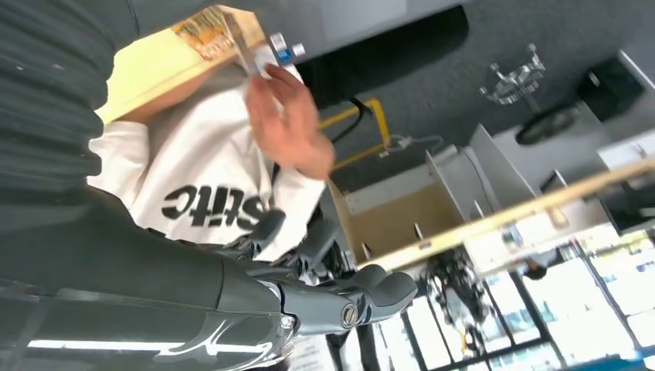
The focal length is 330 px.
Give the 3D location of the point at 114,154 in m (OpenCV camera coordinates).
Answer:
(-0.329, -0.055, 0.514)

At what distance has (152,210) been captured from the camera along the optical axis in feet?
1.787

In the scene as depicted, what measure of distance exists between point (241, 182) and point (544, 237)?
95.89 inches

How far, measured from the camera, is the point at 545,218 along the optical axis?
2.379 metres

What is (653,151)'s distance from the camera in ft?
6.249

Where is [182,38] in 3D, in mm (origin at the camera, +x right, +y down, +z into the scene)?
(-183, -194, 422)

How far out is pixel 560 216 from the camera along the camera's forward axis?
91.87 inches

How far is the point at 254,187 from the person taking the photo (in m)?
0.663

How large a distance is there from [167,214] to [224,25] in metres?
0.320

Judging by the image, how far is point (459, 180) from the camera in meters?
2.627

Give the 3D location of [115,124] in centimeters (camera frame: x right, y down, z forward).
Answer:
(-33.3, -10.4, 52.1)

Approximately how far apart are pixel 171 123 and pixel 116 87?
0.115 metres

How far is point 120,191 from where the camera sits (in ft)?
1.678

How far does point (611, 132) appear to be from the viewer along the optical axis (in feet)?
7.635

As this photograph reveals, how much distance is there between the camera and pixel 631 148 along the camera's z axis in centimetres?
194.0

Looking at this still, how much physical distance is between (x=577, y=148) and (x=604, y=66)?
0.556m

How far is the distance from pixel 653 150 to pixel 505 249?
3.322ft

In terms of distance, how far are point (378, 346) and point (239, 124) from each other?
137.1 cm
